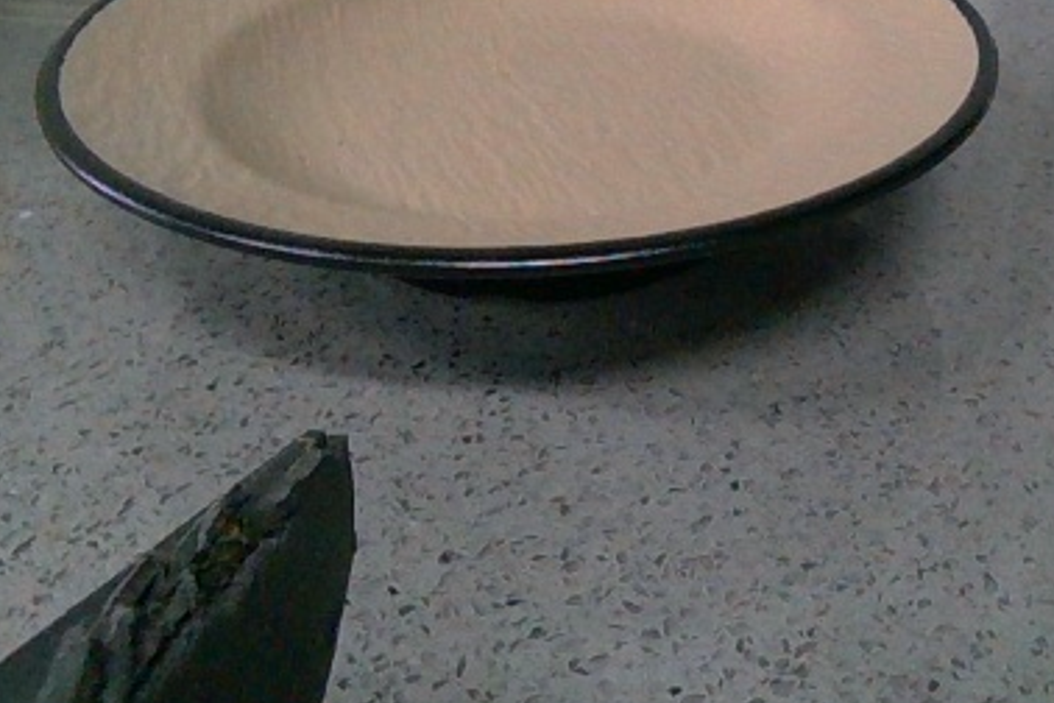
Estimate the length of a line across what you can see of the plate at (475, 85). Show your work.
True span ≈ 20.5 cm
Edges: (40, 86), (994, 86)
Span in the image = 994 − 40 = 954 px
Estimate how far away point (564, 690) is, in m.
0.17
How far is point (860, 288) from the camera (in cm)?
26.2
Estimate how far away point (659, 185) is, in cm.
25.3
